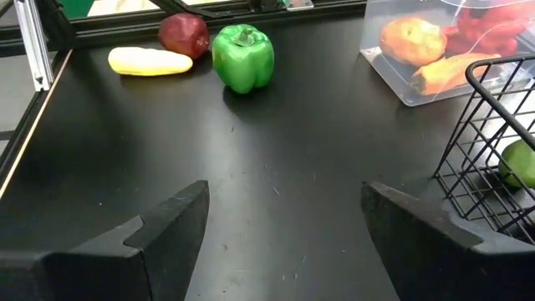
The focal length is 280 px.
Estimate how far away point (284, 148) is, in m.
0.329
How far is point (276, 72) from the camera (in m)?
0.418
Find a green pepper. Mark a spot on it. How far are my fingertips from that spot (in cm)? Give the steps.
Where the fingertips would meet: at (293, 197), depth ~ 10.9 cm
Green pepper: at (242, 47), depth ~ 34.0 cm
Ahead = object depth - fingertip depth = 34.0 - 10.9 = 23.1 cm
Right of the fingertips ~ -3.9 cm
Down from the fingertips ~ -14.5 cm
Straight-line distance = sqrt(ahead**2 + right**2 + down**2) = sqrt(23.1**2 + (-3.9)**2 + (-14.5)**2) = 27.6 cm
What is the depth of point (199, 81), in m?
0.410
